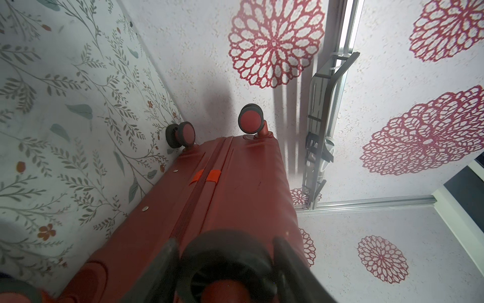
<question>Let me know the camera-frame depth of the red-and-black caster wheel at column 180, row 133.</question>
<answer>I'd say 0.377 m.</answer>
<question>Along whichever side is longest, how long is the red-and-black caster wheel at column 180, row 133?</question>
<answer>Best guess, 0.067 m.</answer>
